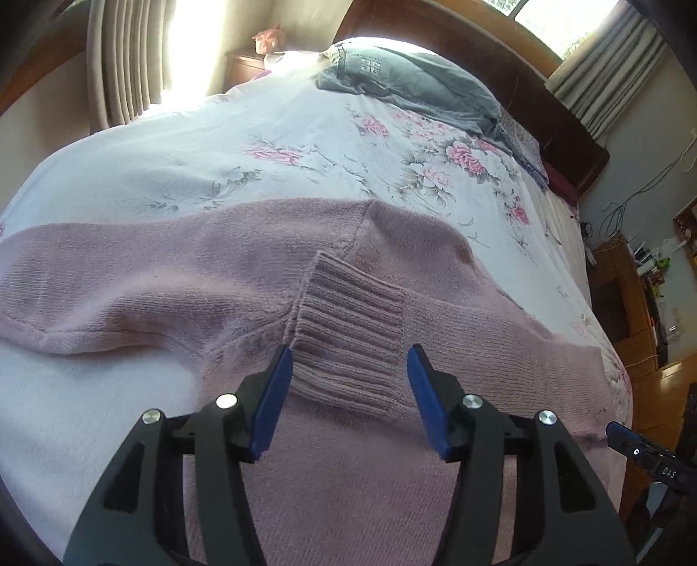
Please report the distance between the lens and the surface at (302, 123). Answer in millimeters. Approximately 515 mm.
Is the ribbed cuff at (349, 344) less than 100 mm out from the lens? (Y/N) N
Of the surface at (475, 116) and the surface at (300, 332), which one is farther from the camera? I'd go with the surface at (475, 116).
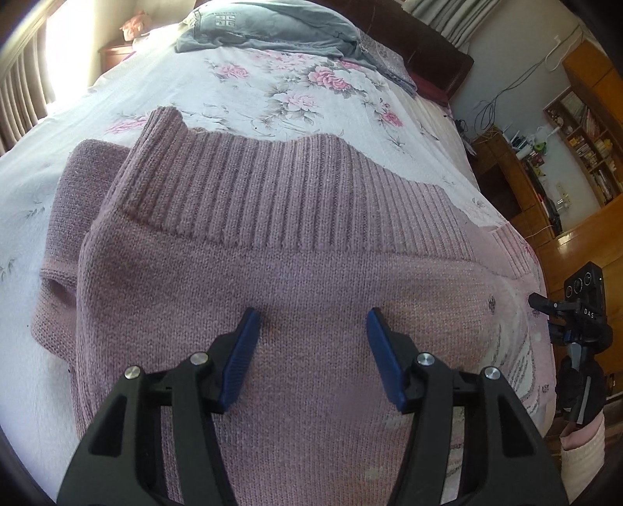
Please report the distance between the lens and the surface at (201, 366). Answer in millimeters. Approximately 71 mm.
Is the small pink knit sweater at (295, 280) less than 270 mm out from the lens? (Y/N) Y
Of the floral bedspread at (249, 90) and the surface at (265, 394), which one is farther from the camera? I'd go with the floral bedspread at (249, 90).
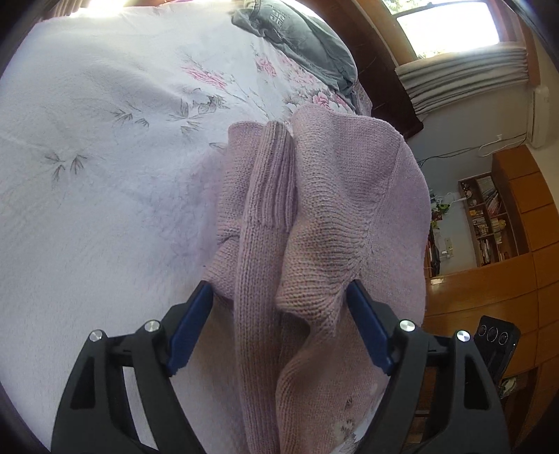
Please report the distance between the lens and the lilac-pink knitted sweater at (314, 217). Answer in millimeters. Approximately 110 mm.
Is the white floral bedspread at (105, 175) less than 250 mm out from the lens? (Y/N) Y
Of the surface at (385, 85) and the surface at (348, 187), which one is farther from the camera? I'd go with the surface at (385, 85).
